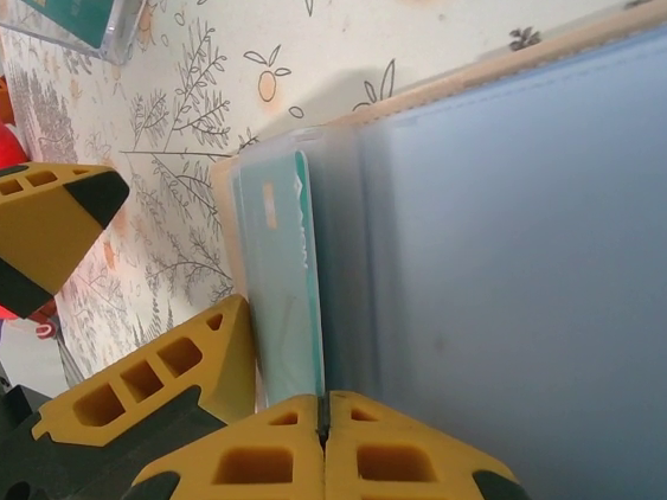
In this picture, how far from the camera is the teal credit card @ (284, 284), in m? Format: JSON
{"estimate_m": 0.109}
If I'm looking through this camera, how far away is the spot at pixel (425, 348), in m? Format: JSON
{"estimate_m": 0.099}
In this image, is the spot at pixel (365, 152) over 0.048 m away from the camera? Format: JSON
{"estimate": true}
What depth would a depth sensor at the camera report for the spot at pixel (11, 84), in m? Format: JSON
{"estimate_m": 0.487}
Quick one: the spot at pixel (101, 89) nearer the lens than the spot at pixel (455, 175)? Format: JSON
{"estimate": false}
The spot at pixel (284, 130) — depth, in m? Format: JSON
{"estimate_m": 0.124}
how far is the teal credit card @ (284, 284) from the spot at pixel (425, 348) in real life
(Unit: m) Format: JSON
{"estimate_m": 0.035}
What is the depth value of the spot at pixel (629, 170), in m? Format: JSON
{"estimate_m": 0.063}
